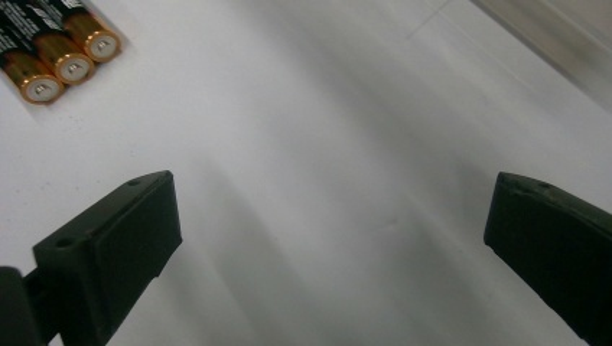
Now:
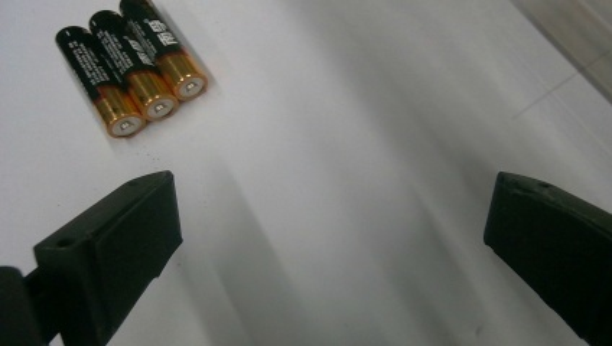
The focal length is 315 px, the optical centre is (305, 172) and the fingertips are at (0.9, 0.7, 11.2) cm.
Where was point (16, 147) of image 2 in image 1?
out of view
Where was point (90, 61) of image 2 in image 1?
out of view
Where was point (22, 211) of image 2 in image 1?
out of view
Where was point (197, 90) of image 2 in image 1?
[110, 49]
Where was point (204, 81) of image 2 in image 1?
[115, 40]
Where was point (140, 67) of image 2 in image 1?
[47, 31]
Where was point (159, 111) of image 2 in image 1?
[74, 72]
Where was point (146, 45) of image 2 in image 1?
[51, 11]
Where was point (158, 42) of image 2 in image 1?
[62, 6]
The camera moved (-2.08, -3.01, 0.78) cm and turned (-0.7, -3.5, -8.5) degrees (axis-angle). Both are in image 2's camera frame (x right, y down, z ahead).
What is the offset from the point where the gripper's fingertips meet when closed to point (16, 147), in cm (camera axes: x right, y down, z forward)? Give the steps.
In image 1: out of view, so can't triangulate
Estimated depth ≈ 12.5 cm
Right of the camera = (x - centre x) * depth / focal length = (16 - 305) * 12.5 / 315 = -11.5 cm
Down from the camera = (y - centre y) * depth / focal length = (147 - 172) * 12.5 / 315 = -1.0 cm
From the fingertips = (right, down, depth) - fingertips = (-11.5, -1.0, 12.5) - (0.9, 0.7, 11.2) = (-12.4, -1.7, 1.3) cm
Between the fingers? no
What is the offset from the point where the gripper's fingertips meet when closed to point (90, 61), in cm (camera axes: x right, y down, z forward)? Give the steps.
In image 1: out of view, so can't triangulate
Estimated depth ≈ 11.9 cm
Right of the camera = (x - centre x) * depth / focal length = (90 - 305) * 11.9 / 315 = -8.1 cm
Down from the camera = (y - centre y) * depth / focal length = (61 - 172) * 11.9 / 315 = -4.2 cm
From the fingertips = (right, down, depth) - fingertips = (-8.1, -4.2, 11.9) - (0.9, 0.7, 11.2) = (-9.0, -4.9, 0.7) cm
Between the fingers? no
